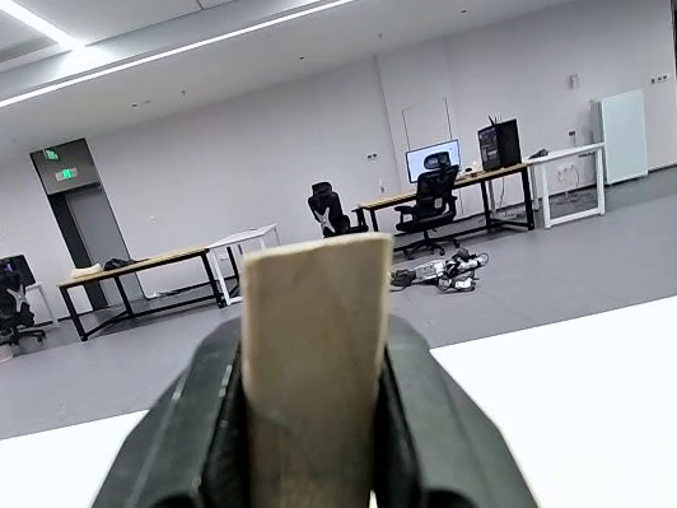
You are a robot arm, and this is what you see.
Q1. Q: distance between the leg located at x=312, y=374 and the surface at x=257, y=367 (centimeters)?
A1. Around 0.9cm, point to point.

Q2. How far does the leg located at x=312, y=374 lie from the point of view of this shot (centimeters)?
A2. 6.1cm.

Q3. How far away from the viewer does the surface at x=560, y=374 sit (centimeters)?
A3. The surface at x=560, y=374 sits about 34.6cm away.

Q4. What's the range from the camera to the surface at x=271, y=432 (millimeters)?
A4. Maybe 62mm.

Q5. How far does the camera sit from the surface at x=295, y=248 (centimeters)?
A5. About 6.0cm from the camera.

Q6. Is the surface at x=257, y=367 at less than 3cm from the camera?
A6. no

